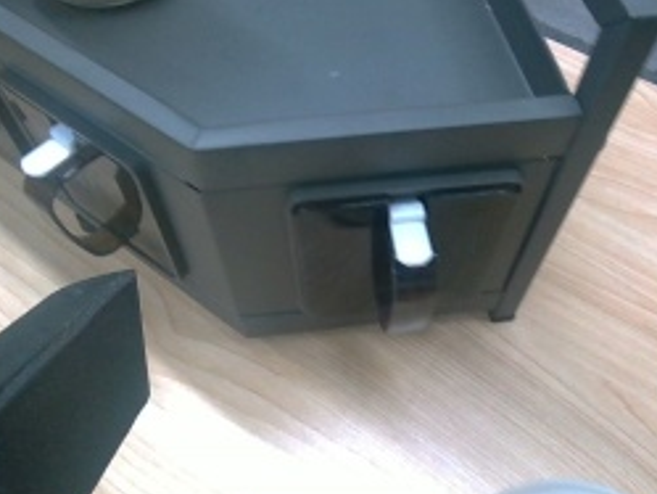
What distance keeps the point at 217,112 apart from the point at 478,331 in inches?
6.26

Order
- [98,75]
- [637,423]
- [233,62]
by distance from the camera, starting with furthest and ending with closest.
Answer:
[637,423] → [233,62] → [98,75]

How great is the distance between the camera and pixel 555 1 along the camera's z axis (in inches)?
56.58

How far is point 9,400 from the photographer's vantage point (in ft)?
0.202

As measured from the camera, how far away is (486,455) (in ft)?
0.784

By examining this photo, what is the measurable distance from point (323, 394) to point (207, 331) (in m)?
0.063

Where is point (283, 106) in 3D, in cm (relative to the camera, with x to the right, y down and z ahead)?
(-1.5, -4.8, 19.9)

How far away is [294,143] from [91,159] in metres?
0.092

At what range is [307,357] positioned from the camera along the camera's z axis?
10.41 inches

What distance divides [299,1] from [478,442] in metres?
0.198

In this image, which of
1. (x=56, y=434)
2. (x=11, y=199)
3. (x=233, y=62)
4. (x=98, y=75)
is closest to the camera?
(x=56, y=434)

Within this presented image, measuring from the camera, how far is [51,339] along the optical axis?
0.236 feet

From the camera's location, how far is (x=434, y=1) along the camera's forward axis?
0.232 metres

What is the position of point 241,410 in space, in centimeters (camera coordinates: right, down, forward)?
(-3.7, 7.1, 25.0)

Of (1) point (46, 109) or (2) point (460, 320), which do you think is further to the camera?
(2) point (460, 320)

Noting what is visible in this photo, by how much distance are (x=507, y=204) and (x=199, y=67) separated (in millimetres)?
120

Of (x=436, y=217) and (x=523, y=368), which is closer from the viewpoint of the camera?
(x=436, y=217)

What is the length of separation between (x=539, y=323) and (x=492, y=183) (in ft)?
0.393

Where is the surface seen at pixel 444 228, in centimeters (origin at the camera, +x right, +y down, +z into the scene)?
(4.1, -0.6, 20.0)

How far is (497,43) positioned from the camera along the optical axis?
21.7cm

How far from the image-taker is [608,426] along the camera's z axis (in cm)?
24.6

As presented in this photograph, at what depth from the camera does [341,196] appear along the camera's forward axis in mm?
181

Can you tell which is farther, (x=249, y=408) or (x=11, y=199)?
(x=11, y=199)
